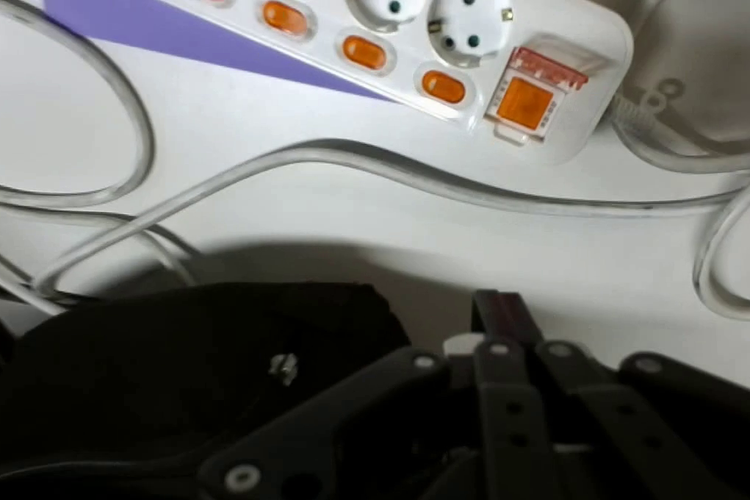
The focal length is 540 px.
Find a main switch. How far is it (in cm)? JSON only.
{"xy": [525, 103], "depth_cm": 26.5}
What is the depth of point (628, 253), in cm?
33.5
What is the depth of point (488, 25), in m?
0.264
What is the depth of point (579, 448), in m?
0.098
